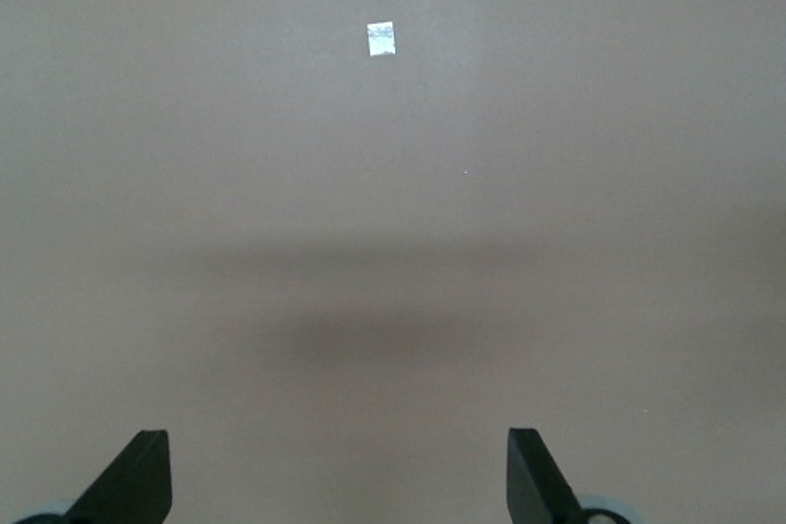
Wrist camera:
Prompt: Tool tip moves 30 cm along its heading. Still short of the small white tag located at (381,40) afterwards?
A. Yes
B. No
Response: A

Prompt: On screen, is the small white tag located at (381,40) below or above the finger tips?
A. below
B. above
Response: B

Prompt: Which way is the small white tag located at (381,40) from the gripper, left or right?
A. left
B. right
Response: B

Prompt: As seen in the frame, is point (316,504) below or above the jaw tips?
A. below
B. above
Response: A

